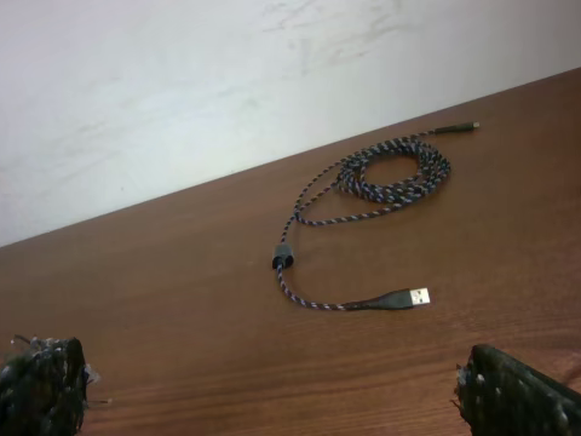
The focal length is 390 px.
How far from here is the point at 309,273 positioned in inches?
15.14

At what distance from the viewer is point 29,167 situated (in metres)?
0.638

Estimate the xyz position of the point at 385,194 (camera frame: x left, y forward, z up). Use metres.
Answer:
(-0.106, 0.441, 0.026)

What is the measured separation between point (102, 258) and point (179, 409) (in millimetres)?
324

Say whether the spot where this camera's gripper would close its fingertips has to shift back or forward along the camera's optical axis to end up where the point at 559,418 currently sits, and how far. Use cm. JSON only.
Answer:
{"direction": "back", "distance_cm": 2.9}

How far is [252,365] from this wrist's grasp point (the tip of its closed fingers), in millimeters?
236

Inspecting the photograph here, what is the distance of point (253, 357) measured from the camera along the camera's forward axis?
319mm

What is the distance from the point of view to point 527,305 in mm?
280

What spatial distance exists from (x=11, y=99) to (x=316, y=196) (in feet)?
1.602

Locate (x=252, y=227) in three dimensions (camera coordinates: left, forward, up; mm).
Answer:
(47, 487, -11)

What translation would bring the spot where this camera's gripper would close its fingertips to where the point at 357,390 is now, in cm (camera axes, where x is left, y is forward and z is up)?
(-4.9, 17.3, -8.2)

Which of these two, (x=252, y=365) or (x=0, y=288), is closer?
(x=252, y=365)

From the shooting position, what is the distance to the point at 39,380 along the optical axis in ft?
0.247

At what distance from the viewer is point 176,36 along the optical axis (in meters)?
0.535

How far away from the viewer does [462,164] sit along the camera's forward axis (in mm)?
453

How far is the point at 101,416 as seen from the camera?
319mm

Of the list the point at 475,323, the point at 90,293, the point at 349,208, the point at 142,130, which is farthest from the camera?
the point at 142,130

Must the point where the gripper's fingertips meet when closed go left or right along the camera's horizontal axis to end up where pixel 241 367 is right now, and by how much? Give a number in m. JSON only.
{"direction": "left", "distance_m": 0.036}

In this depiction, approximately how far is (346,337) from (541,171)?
0.266m

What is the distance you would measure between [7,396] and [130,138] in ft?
1.981

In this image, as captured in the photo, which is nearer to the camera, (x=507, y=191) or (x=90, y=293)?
(x=507, y=191)

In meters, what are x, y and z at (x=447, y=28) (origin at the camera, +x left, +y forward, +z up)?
(-0.211, 0.531, 0.255)

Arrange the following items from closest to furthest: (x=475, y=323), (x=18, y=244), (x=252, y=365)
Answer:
(x=475, y=323) < (x=252, y=365) < (x=18, y=244)

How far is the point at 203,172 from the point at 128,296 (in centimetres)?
25.9

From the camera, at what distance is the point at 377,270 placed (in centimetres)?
35.6

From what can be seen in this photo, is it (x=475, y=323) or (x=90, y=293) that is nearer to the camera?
(x=475, y=323)

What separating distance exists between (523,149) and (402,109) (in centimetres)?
19.6
